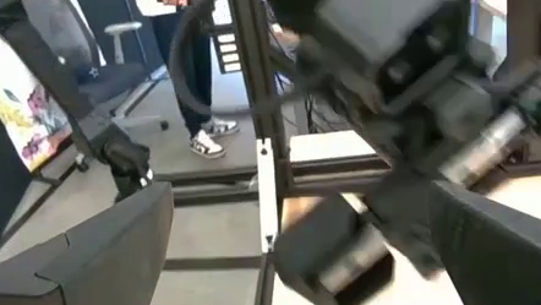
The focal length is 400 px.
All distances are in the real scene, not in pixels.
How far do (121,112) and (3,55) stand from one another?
0.953 metres

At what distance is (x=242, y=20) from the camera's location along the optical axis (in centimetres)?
47.9

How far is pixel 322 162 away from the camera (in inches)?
25.31

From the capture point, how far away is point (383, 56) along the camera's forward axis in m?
0.135

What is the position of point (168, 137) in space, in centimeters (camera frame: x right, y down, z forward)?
(-67.6, -10.1, 263.0)

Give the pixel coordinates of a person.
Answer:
[170,28]

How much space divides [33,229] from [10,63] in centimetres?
97.8

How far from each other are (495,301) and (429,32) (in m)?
0.091

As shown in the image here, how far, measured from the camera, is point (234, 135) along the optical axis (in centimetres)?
247.0

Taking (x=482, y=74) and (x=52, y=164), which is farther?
(x=52, y=164)

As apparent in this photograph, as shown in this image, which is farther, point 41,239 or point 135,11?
point 135,11

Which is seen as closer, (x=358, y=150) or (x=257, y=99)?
(x=257, y=99)

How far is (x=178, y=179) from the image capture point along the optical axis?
2.249 feet

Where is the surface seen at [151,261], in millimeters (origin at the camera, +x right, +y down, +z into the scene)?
(-27, 24, 90)

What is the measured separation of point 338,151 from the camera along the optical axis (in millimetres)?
683

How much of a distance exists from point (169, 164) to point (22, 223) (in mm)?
844

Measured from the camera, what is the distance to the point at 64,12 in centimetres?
244.7

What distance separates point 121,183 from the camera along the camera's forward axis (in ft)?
2.069
